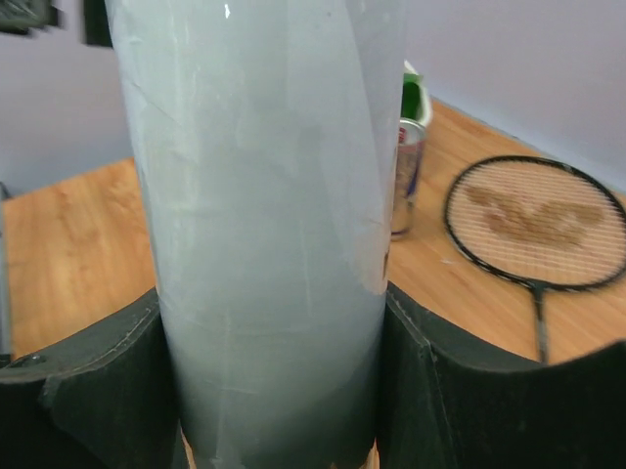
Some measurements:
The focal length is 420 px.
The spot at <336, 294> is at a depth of 84 mm.
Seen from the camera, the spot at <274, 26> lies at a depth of 63 mm.
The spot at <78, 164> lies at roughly 681 mm from the camera.
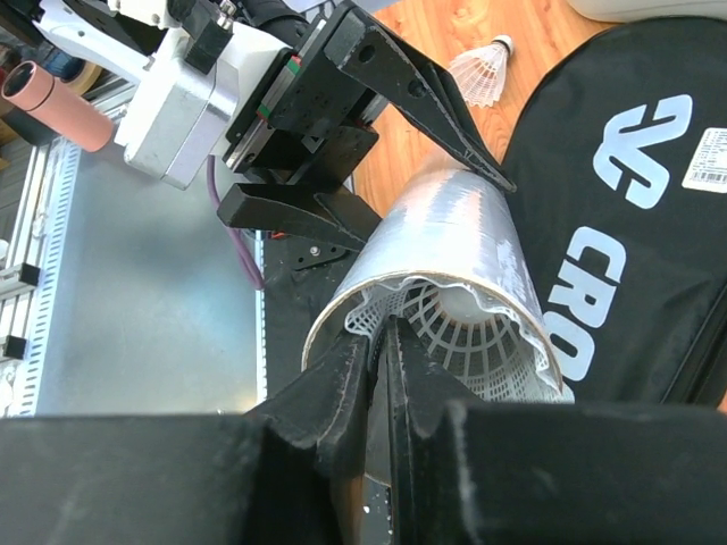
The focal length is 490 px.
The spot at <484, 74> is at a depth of 494 mm.
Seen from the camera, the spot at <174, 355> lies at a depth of 573 mm.
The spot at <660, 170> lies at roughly 415 mm from the camera.
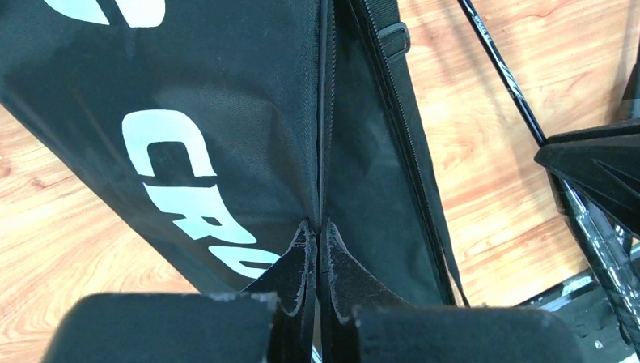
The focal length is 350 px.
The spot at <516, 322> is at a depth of 32 mm.
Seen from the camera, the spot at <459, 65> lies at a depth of 284 mm.
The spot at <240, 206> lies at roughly 228 mm from the camera.
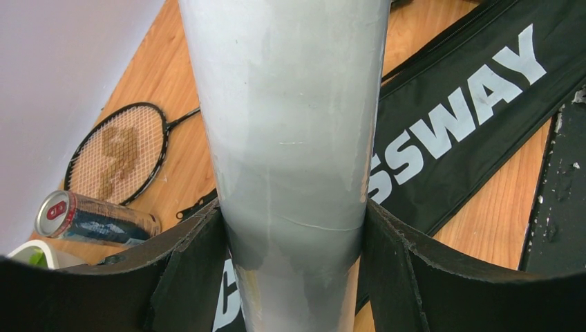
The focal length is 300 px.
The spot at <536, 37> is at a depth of 295 mm.
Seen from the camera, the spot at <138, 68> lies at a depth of 594 mm.
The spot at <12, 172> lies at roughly 514 mm from the camera.
